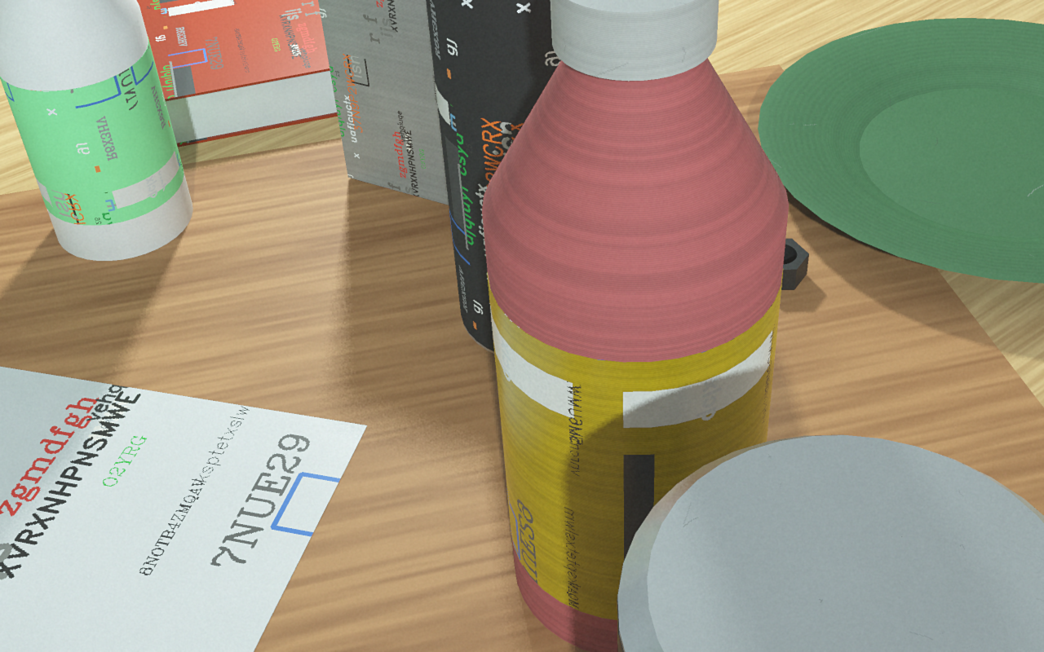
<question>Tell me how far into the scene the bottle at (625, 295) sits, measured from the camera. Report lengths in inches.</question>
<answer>9.5 inches</answer>
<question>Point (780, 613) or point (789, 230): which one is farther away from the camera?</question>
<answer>Point (789, 230)</answer>
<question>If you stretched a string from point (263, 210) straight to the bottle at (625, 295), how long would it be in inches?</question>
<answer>9.9 inches</answer>
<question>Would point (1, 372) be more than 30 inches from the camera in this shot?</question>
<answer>No</answer>
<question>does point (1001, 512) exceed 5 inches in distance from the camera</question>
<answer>Yes</answer>
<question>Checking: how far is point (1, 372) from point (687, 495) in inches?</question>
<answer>11.2 inches</answer>
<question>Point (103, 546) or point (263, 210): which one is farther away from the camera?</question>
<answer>Point (263, 210)</answer>
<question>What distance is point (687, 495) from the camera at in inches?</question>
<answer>7.5 inches</answer>
